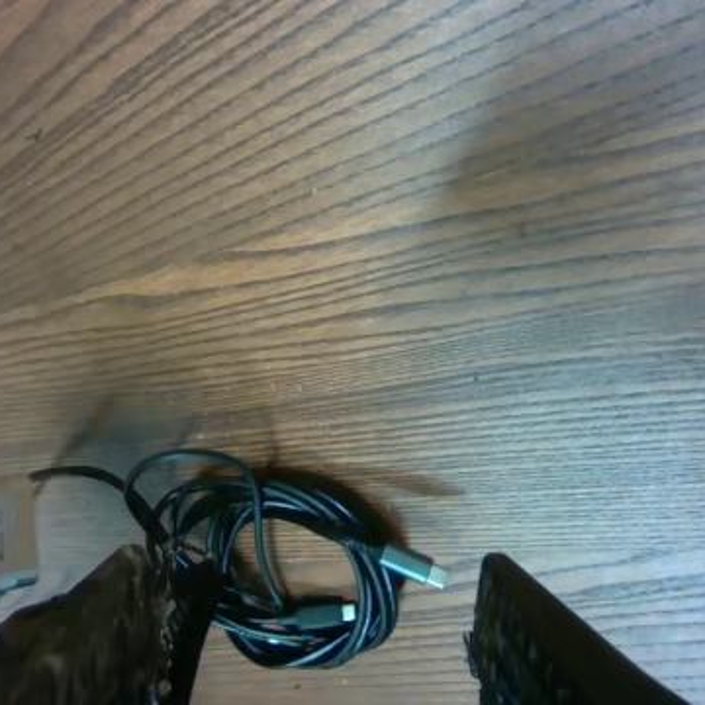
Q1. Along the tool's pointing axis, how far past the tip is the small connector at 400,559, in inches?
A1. 6.1 inches

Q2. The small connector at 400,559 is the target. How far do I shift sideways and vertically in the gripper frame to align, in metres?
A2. right by 0.033 metres; down by 0.138 metres

